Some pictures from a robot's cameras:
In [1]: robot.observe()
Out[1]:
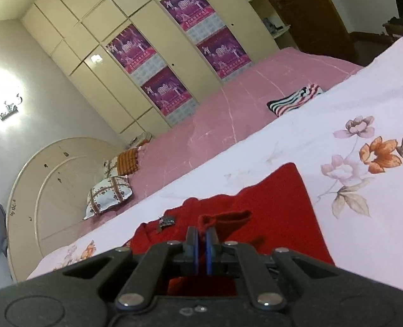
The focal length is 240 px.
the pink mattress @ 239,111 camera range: 1.18 m.
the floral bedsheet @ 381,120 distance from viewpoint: 0.23 m.
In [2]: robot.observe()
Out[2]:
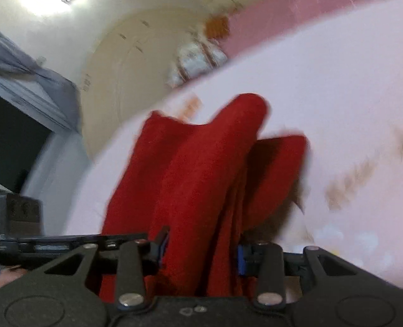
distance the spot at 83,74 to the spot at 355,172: 1.47 m.
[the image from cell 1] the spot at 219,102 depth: 1.58 m.
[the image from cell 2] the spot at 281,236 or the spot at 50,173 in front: The spot at 281,236.
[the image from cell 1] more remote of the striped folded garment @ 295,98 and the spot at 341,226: The striped folded garment @ 295,98.
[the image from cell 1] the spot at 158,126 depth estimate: 2.69 m.
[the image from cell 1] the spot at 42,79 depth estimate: 1.97 m.
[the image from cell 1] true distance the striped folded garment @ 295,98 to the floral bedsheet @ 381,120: 0.70 m.
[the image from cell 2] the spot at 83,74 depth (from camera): 1.24 m.
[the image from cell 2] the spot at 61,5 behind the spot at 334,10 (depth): 0.58 m.
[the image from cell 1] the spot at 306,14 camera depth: 2.41 m.
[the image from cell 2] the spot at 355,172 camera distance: 0.14 m.
